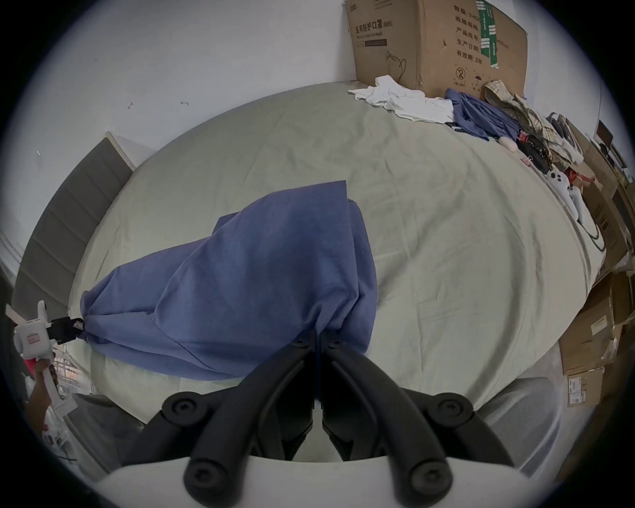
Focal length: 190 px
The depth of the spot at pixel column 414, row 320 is 14.0cm.
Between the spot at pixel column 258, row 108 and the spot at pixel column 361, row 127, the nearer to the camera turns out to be the spot at pixel column 361, row 127.
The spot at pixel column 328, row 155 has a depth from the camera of 27.6cm.
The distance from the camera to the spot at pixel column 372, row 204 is 20.9cm.
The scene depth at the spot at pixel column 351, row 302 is 12.3cm.
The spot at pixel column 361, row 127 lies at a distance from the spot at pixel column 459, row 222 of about 27.4cm.
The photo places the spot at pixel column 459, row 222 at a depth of 17.7cm.
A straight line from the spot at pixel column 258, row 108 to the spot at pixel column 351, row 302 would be 79.1cm long.
